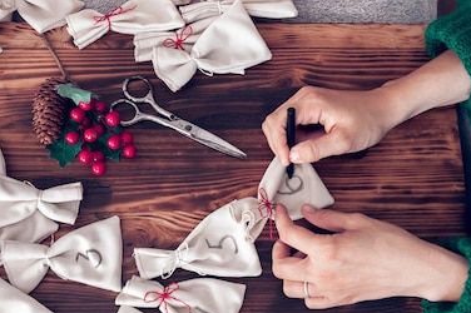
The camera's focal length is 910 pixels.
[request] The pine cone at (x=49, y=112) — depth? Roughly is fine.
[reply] The camera is 0.88 m from the pine cone at (x=49, y=112).
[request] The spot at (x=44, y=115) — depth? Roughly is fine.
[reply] The camera is 0.88 m from the spot at (x=44, y=115).
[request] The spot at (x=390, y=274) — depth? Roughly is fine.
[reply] The camera is 0.84 m from the spot at (x=390, y=274).
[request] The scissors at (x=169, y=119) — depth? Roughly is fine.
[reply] The camera is 0.90 m from the scissors at (x=169, y=119).
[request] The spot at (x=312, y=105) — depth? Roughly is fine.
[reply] The camera is 0.87 m from the spot at (x=312, y=105).
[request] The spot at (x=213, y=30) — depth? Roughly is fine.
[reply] The camera is 0.93 m from the spot at (x=213, y=30).
